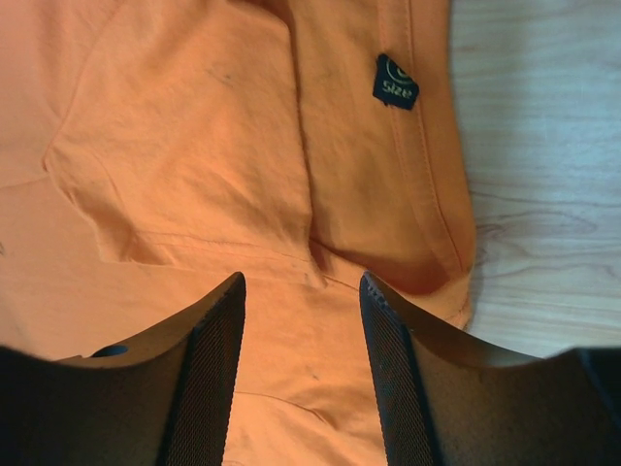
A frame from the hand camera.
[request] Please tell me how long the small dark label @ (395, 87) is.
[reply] 1.8 cm
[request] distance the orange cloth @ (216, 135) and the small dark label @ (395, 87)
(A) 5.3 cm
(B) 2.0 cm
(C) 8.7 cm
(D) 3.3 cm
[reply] C
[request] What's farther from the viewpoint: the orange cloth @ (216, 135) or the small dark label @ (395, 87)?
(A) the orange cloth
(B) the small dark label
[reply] A
